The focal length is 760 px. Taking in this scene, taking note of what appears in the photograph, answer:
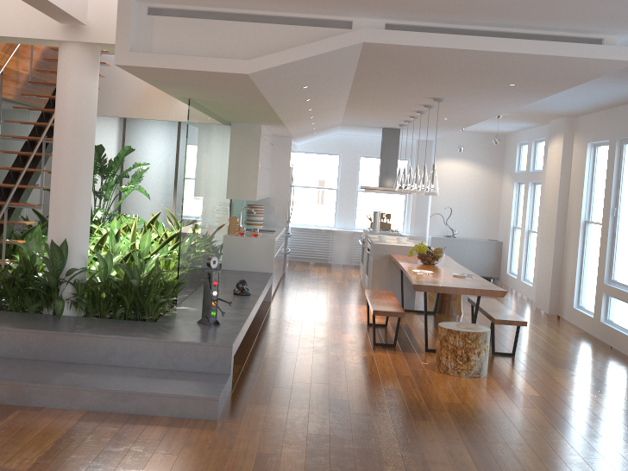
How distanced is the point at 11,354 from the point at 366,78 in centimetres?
363

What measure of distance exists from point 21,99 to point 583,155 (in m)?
7.00

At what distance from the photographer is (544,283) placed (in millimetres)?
10806

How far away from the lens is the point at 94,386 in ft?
16.6

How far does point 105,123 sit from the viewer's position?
1047 centimetres

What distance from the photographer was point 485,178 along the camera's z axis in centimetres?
1432

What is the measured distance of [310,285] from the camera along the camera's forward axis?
11.6 m

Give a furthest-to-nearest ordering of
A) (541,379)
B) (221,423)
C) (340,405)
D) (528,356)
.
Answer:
(528,356) → (541,379) → (340,405) → (221,423)

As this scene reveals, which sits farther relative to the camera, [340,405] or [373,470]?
[340,405]

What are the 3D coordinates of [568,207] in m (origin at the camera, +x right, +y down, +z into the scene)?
(3.45, -0.38, 10.35)

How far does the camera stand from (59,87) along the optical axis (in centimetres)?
615

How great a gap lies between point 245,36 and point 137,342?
233 centimetres

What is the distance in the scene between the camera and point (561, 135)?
1048 cm

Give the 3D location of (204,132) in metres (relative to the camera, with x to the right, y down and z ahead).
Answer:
(-1.12, -1.06, 7.83)

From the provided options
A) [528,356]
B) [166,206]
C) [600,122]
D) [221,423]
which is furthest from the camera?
[166,206]

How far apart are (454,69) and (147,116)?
5.67m

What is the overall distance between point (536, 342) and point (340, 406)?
369 cm

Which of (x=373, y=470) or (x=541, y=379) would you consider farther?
(x=541, y=379)

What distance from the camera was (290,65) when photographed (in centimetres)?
506

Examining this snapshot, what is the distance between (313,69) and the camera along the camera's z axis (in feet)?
18.1

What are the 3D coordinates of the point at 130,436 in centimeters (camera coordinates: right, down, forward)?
(-110, 120, 463)

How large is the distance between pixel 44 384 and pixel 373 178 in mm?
10617

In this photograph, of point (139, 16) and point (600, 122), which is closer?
point (139, 16)
